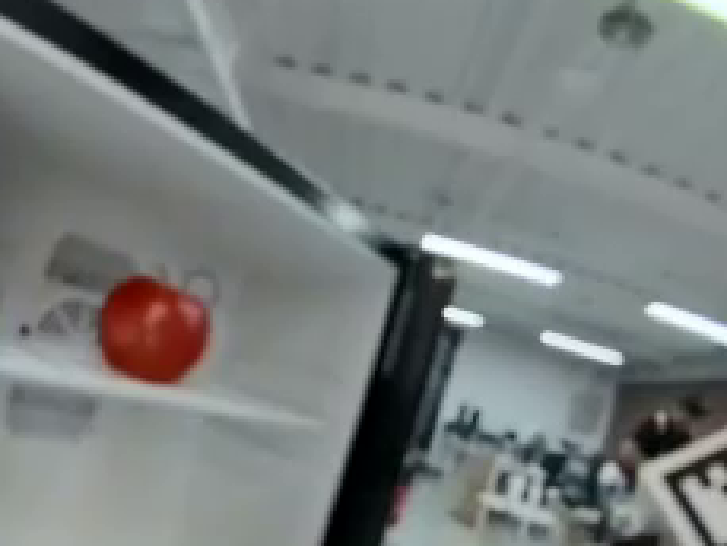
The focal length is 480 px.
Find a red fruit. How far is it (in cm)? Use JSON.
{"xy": [150, 325], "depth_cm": 30.0}
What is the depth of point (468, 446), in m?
4.538
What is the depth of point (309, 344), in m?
0.475
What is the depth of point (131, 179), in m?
0.350
